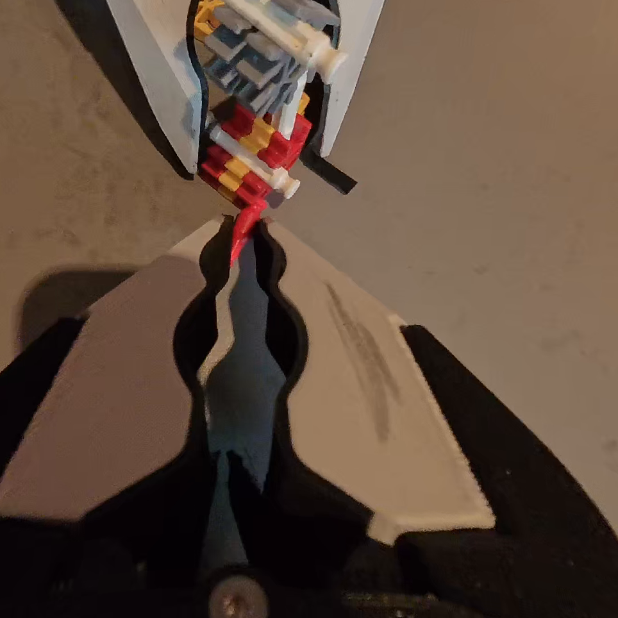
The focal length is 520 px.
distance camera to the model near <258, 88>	0.10 m
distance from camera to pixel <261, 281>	0.13 m
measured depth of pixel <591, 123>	0.18 m
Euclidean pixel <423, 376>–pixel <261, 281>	0.05 m
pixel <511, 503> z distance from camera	0.07 m
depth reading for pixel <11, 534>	0.06 m
